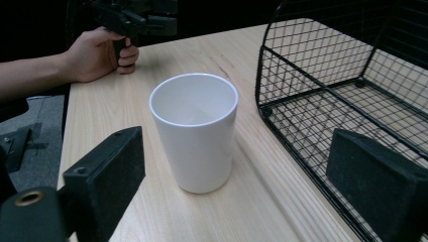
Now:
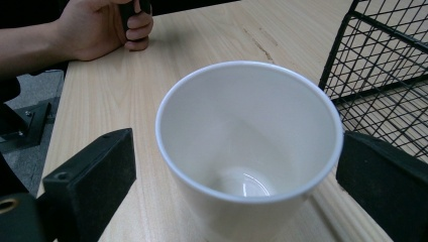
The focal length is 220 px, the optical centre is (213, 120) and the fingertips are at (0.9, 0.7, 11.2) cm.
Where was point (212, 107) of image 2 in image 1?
[180, 100]
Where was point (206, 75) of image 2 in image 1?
[175, 79]
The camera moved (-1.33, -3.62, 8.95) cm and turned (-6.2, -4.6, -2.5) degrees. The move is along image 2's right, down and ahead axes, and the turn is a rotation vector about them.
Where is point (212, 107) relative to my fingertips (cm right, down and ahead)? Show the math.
Match in image 1: (180, 100)
Lens distortion: small
Corrected for the turn = (180, 100) rotated by (6.2, 4.6, 2.5) degrees = (199, 75)
Shift in y = 75 - 107 = -32 px
Pixels from centre = 75 - 120 = -45 px
Depth = (focal length * move down - pixels from centre * move ahead) / shift = (220 * (-3.62) - (-45) * 8.95) / (-32) = (-796.4 - (-402.75)) / (-32) = -393.65 / (-32) = 12.3 cm
Right of the camera = (x - centre x) * depth / focal length = (212 - 213) * 12.3 / 220 = -0.1 cm
Down from the camera = (y - centre y) * depth / focal length = (107 - 120) * 12.3 / 220 = -0.7 cm
Offset = (right, down, depth) - fingertips = (-0.1, -0.7, 12.3) - (0.9, 0.7, 11.2) = (-1.0, -1.4, 1.1) cm
Between the fingers? maybe
